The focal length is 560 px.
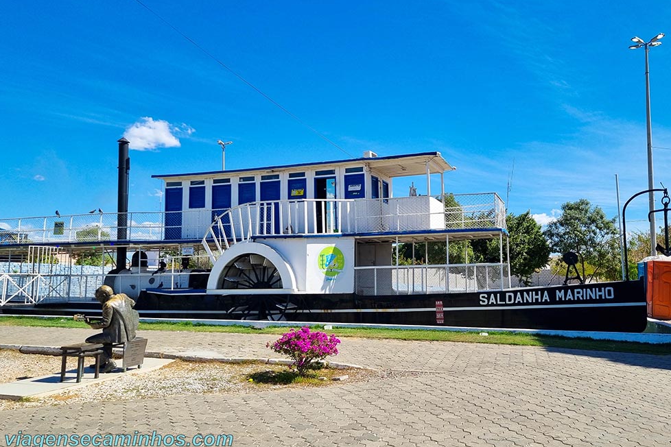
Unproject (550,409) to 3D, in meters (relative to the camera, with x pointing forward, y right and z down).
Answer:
(6.92, 2.66, 2.30)

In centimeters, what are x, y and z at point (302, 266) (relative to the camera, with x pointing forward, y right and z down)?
(1762, -102, 135)

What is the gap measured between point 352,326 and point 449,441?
428 inches

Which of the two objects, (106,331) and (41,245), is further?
(41,245)

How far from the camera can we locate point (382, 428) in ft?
20.1

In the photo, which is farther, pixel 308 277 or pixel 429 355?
pixel 308 277

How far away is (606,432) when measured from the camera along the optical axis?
5914 mm

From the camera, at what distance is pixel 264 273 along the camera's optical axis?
1986 cm

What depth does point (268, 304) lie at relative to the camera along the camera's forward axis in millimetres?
17985

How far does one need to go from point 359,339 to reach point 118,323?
6.44m

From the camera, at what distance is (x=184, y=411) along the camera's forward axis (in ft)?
22.6

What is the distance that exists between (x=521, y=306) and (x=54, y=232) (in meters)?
18.3

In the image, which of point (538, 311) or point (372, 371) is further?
point (538, 311)

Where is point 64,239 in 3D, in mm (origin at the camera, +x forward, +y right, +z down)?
(22777, -10970, 653)

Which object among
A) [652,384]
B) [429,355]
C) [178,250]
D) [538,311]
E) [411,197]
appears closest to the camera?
[652,384]

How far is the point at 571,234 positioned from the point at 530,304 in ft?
97.2

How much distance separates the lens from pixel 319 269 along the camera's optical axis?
1758 centimetres

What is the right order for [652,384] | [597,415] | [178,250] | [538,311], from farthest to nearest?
[178,250]
[538,311]
[652,384]
[597,415]

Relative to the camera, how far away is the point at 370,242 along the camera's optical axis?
20.0 m

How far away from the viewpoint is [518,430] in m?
6.01

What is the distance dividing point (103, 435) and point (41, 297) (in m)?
19.8

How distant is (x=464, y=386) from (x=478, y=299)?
7.91 m

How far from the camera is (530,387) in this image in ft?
27.1
